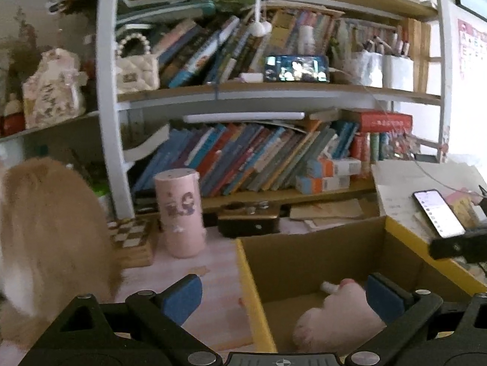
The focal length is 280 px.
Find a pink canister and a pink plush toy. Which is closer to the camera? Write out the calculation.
Pink canister: at (181, 211), depth ≈ 49.4 cm
Pink plush toy: at (336, 322), depth ≈ 29.2 cm
Comparison: 29.2 < 49.4
Answer: pink plush toy
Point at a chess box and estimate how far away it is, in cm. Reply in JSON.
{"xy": [133, 239], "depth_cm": 49.8}
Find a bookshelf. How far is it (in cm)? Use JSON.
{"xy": [246, 97], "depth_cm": 70.4}
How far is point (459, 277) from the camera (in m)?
0.276
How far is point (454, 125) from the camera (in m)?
1.161
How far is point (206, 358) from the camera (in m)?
0.060
